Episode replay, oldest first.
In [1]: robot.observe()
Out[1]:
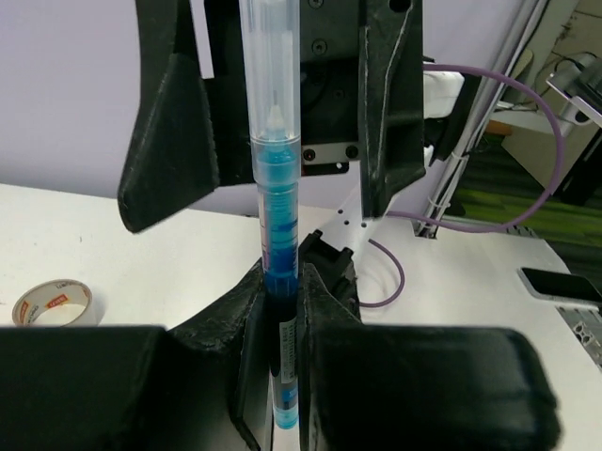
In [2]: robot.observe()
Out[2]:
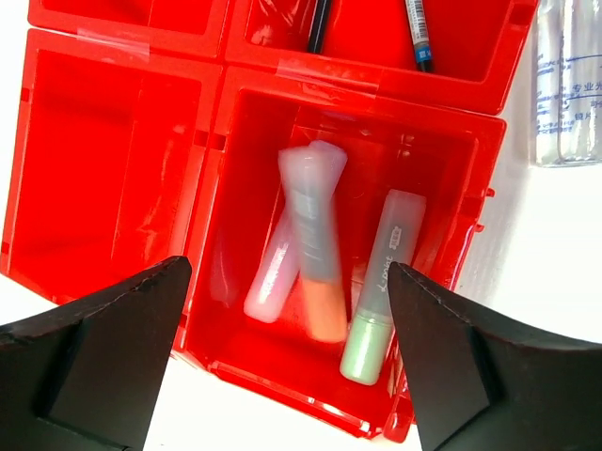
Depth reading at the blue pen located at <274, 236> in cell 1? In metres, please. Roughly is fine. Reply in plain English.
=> The estimated depth of the blue pen located at <274, 236> in cell 1 from the camera is 0.09 m.
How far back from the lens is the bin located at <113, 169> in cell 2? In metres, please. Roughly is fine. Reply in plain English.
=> The z-distance from the camera to the bin located at <113, 169> in cell 2 is 0.26 m.
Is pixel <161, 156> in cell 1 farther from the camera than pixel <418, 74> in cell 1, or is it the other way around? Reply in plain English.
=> From the camera's viewpoint, the farther of pixel <161, 156> in cell 1 and pixel <418, 74> in cell 1 is pixel <418, 74> in cell 1.
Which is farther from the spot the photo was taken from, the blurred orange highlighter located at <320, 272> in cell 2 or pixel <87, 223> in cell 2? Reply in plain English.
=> Ranking the blurred orange highlighter located at <320, 272> in cell 2 and pixel <87, 223> in cell 2 by depth, the farther comes out as pixel <87, 223> in cell 2.
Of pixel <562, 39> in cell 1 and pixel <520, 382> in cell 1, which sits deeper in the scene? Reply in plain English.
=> Of pixel <562, 39> in cell 1 and pixel <520, 382> in cell 1, the camera is farther from pixel <562, 39> in cell 1.
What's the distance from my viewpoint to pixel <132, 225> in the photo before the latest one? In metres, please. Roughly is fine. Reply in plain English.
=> Looking through the camera, pixel <132, 225> in the photo before the latest one is about 0.10 m away.
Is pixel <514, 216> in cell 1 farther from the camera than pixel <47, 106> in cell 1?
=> yes
